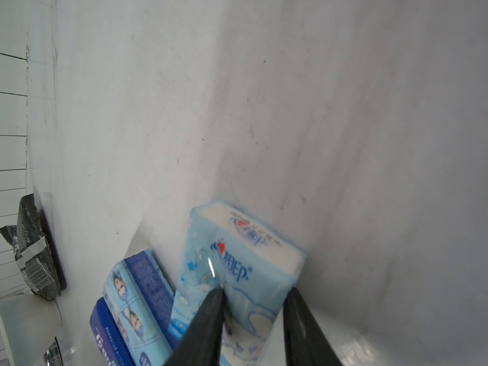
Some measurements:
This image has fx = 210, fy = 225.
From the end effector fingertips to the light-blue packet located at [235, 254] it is 2.8 cm.
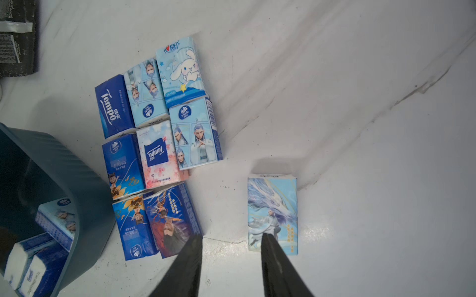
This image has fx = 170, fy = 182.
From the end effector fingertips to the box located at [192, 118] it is 14.1 cm.
